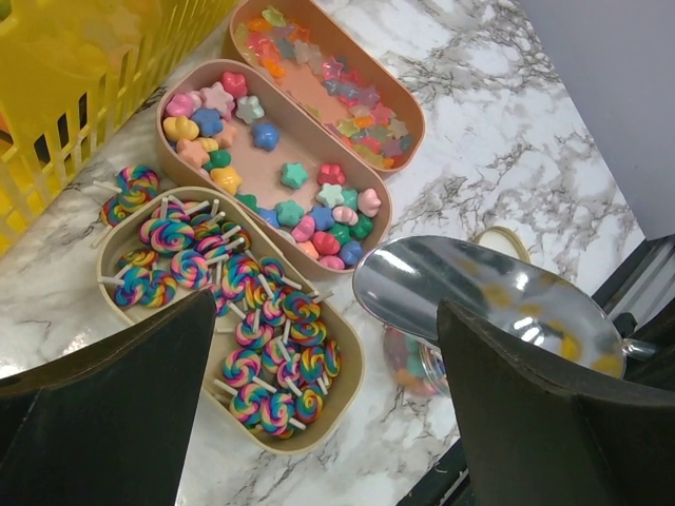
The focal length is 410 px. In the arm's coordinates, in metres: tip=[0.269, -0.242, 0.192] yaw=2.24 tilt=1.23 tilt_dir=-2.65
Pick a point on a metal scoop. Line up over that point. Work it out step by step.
Metal scoop: at (402, 281)
Where the gripper would land: (222, 350)
Error right in the picture ≈ 0.040 m
Error up in the picture ≈ 0.017 m
Picture right, in the arm's axes = (cos(yaw), sin(yaw)) = (cos(2.24), sin(2.24)) = (-0.620, 0.784)
Picture up, in the arm's axes = (-sin(yaw), cos(yaw)) = (-0.784, -0.620)
Move = error right × picture right + error up × picture up = 0.040 × (-0.620, 0.784) + 0.017 × (-0.784, -0.620) = (-0.038, 0.021) m
New position = tip + move = (0.269, -0.242) + (-0.038, 0.021) = (0.231, -0.221) m
Distance to move = √((-0.038)² + 0.021²) = 0.043 m
Lined up before the move (within 0.02 m)? 0.043 ≥ 0.02, so no
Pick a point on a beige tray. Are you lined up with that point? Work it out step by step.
Beige tray: at (122, 239)
Where the gripper would land: (222, 350)
Error right in the picture ≈ -0.073 m
Error up in the picture ≈ 0.064 m
Picture right, in the arm's axes = (cos(yaw), sin(yaw)) = (cos(2.24), sin(2.24)) = (-0.620, 0.784)
Picture up, in the arm's axes = (-sin(yaw), cos(yaw)) = (-0.784, -0.620)
Move = error right × picture right + error up × picture up = -0.073 × (-0.620, 0.784) + 0.064 × (-0.784, -0.620) = (-0.005, -0.097) m
New position = tip + move = (0.269, -0.242) + (-0.005, -0.097) = (0.264, -0.339) m
Distance to move = √((-0.005)² + (-0.097)²) = 0.097 m
Lined up (within 0.02 m)? 0.097 ≥ 0.02, so no
